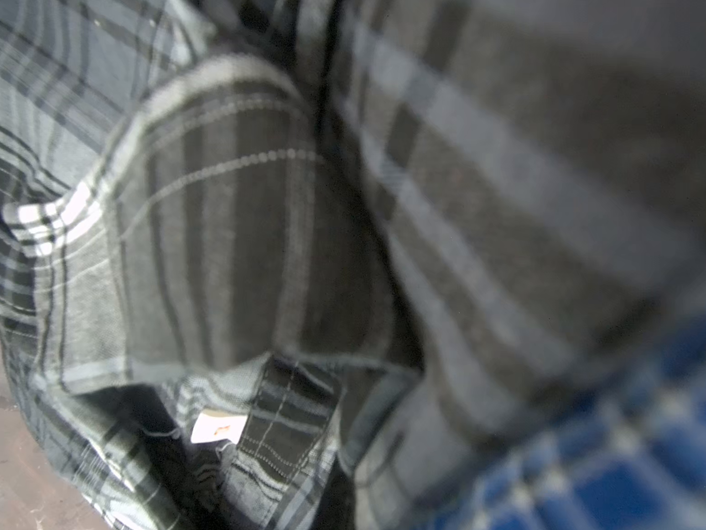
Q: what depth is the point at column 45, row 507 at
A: 29.0 centimetres.
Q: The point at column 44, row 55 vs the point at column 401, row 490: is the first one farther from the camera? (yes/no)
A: Yes.
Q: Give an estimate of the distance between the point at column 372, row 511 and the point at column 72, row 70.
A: 15.5 centimetres.
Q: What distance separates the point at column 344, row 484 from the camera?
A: 7.9 centimetres.
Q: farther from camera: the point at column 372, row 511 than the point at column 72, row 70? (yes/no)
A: No.
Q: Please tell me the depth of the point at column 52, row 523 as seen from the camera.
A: 29.3 centimetres.
